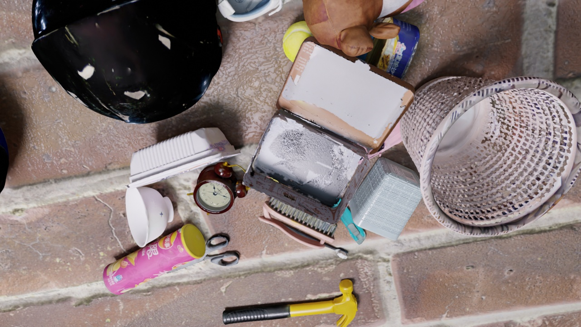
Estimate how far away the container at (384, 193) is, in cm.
74.5
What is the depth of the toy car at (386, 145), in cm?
72.4
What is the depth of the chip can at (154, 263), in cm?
84.5
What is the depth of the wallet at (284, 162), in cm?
75.7
